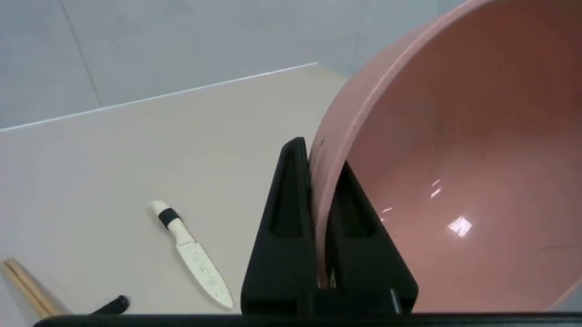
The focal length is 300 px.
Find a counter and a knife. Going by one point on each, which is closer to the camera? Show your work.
Counter: at (108, 155), depth ~ 58.2 cm
Knife: at (197, 266), depth ~ 37.5 cm
Depths: 37.5 < 58.2
Closer: knife
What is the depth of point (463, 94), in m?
0.140
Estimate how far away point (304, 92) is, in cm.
82.5
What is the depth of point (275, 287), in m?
0.065
